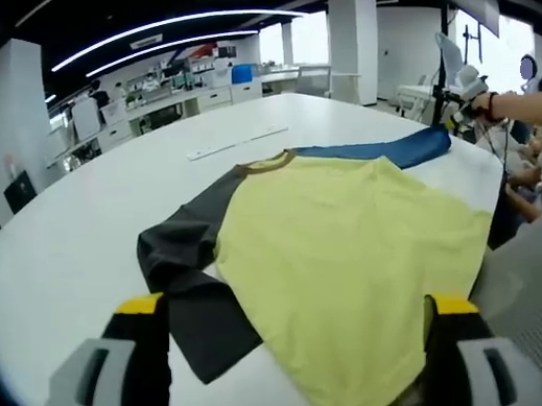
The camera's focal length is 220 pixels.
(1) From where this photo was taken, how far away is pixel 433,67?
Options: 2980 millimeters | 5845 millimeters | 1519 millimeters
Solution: 2980 millimeters
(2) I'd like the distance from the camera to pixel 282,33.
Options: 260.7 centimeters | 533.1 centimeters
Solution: 533.1 centimeters
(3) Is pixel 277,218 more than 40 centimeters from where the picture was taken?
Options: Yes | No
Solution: No
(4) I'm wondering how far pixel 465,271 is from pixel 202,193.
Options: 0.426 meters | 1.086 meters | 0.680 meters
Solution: 0.426 meters
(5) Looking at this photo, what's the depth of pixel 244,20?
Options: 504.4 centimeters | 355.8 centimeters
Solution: 504.4 centimeters
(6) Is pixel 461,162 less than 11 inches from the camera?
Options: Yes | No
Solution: No
